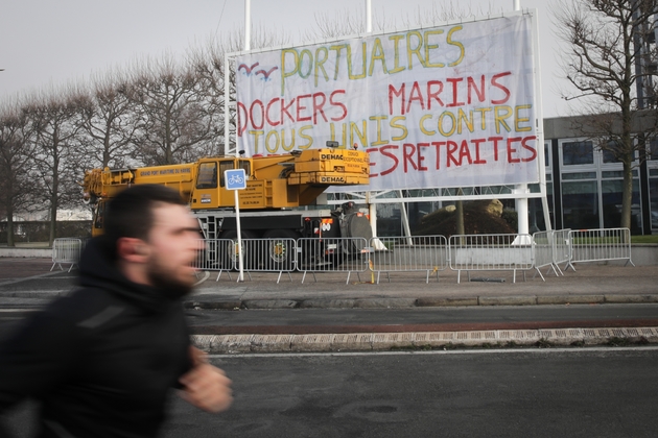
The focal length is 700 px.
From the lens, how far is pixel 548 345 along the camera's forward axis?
25.5 ft

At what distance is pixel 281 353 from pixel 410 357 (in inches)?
58.7

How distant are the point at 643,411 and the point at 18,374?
4.88m

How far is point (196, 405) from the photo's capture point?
227cm

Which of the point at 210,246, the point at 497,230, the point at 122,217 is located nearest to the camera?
the point at 122,217

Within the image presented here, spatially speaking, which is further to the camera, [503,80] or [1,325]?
[503,80]

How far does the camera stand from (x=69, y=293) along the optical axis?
189cm

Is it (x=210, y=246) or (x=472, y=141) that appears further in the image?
(x=472, y=141)

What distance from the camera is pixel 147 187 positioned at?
2.05m

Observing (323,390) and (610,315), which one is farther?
(610,315)

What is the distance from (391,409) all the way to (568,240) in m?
13.5

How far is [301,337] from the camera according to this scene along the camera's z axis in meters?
8.18

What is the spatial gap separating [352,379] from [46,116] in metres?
35.6

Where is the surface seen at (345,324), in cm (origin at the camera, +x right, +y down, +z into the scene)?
(23, 150, 986)

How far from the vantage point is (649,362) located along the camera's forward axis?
270 inches

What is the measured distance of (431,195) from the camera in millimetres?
23812

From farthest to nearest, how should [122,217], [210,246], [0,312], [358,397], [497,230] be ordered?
[497,230] > [210,246] > [0,312] > [358,397] > [122,217]

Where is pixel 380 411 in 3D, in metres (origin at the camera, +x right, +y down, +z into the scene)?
(0.40, 1.50, 5.41)

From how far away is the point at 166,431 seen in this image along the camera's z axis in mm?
5035

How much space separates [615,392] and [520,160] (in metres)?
15.2

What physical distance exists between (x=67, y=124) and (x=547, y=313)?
31.8 meters

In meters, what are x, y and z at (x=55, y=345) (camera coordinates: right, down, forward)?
(-0.69, 0.32, 1.77)

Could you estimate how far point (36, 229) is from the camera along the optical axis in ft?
151
